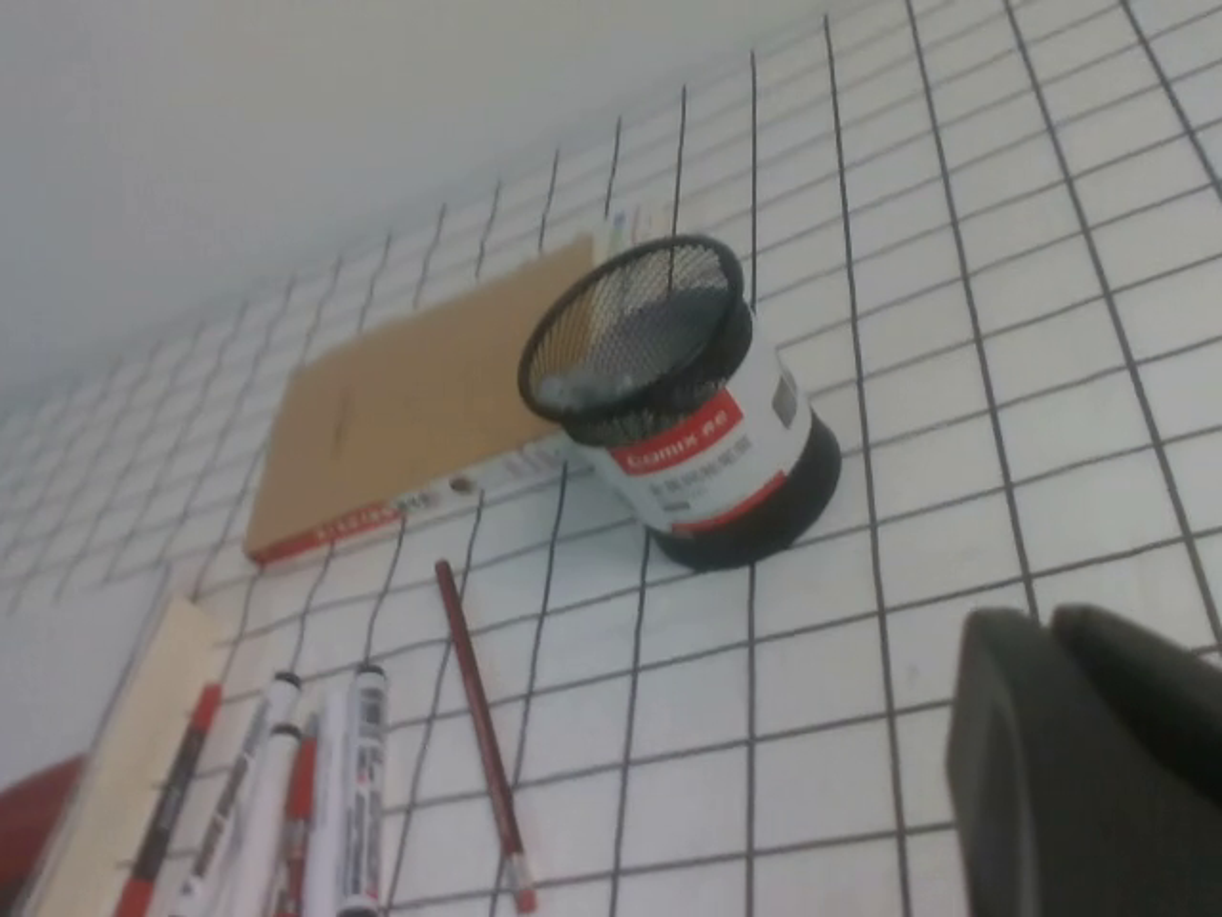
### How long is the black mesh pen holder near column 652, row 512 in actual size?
That's around 4.9 inches.

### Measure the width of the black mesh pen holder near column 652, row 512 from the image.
Maybe 2.9 inches.

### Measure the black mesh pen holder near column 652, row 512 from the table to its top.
I'd say 3.8 inches.

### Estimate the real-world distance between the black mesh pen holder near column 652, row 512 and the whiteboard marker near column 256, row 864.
Around 8.2 inches, point to point.

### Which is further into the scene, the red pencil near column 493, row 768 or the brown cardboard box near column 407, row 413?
The brown cardboard box, by depth.

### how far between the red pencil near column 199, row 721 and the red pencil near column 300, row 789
Around 4.0 inches.

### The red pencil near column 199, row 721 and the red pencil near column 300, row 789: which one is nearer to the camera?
the red pencil near column 300, row 789

